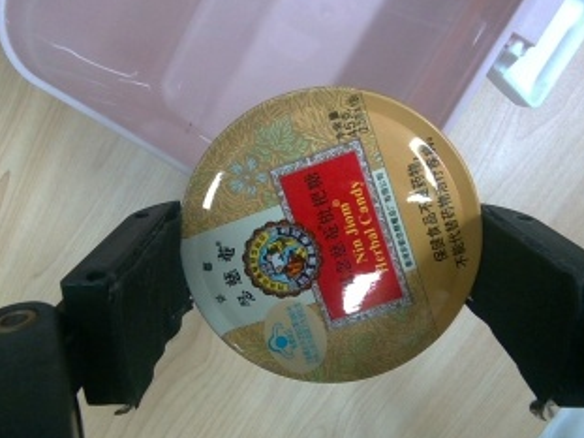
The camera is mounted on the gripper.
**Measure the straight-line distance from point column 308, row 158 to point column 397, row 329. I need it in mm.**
44 mm

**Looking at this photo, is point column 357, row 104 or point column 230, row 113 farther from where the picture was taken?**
Point column 230, row 113

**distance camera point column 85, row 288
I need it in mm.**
65 mm

